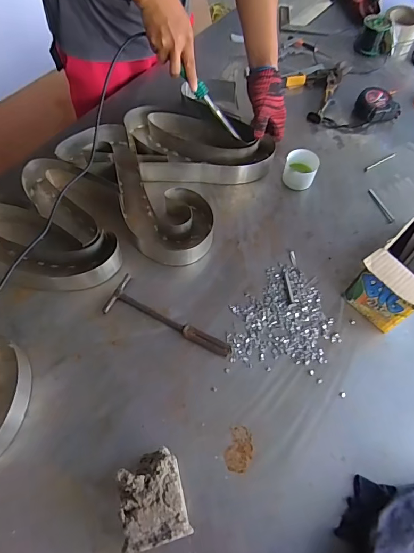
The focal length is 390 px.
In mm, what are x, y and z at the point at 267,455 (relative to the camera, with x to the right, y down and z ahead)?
(89, 262, 567)

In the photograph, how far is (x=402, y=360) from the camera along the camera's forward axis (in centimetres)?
65.1

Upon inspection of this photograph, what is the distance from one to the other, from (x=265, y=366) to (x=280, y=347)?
43 millimetres

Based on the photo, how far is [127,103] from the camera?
0.91m

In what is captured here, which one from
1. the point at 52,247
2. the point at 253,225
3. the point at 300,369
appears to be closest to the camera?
the point at 300,369

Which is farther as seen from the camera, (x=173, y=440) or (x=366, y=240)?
(x=366, y=240)

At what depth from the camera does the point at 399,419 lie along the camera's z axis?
0.60 metres

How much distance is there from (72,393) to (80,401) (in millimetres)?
18

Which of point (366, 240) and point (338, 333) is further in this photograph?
point (366, 240)

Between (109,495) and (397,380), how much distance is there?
47.7 cm

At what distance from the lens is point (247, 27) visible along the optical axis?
787 mm

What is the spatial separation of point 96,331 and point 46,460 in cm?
20.0

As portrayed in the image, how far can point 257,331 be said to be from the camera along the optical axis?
657mm

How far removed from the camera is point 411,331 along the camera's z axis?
67.7 centimetres

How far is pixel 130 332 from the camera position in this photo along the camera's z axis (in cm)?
64.4

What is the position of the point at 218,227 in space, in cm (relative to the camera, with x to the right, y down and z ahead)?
(2.3, -9.8, 77.6)

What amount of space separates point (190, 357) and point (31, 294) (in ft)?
1.00

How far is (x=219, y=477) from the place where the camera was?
0.55 metres

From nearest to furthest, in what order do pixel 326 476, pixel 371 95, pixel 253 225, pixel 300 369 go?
pixel 326 476
pixel 300 369
pixel 253 225
pixel 371 95

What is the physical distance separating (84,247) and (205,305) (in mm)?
237

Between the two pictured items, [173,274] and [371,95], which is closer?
[173,274]

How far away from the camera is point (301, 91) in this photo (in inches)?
38.75

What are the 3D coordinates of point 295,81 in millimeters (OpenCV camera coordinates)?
(224, -497, 987)
